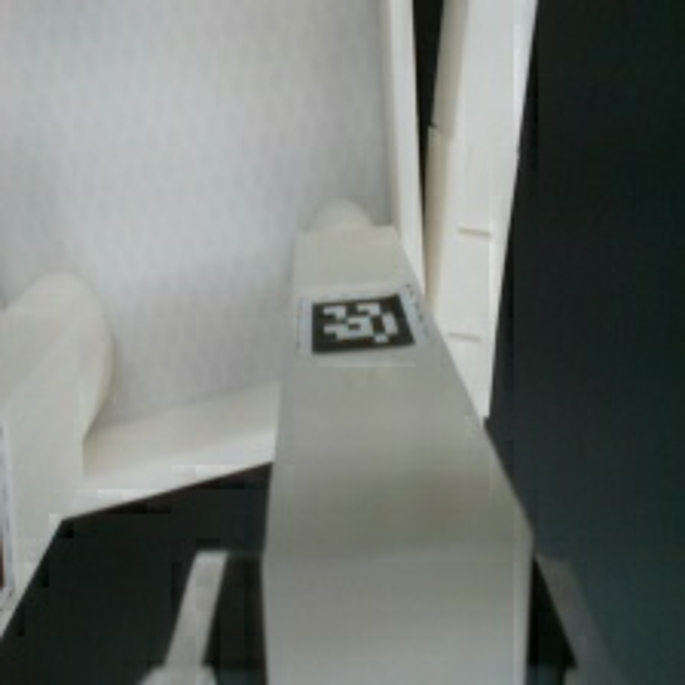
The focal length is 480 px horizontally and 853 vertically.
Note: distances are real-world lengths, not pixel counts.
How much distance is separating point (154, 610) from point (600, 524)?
194mm

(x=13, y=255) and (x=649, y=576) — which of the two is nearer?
(x=13, y=255)

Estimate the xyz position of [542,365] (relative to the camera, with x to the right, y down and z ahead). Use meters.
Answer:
(0.079, 0.006, 0.197)

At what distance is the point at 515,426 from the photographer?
201 millimetres

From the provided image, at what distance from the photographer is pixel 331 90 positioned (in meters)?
0.170

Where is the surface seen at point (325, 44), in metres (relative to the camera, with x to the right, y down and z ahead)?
(-0.008, -0.057, 0.168)

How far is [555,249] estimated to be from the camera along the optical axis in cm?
18.8

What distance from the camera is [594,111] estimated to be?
18.0cm

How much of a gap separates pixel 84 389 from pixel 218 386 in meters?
0.046

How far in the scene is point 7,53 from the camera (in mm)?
162

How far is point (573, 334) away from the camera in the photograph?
195mm

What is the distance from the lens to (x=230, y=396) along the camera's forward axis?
188 millimetres

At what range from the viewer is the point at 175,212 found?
0.175 metres

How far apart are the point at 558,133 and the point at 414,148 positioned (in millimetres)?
62

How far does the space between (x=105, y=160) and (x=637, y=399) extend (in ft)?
0.703

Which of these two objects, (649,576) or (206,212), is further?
(649,576)

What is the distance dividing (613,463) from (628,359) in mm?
27

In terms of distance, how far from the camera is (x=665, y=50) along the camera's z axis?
17.7cm

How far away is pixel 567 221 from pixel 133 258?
0.537 ft

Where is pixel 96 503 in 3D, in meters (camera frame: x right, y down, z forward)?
(-0.090, 0.033, 0.173)

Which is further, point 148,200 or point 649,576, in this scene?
point 649,576
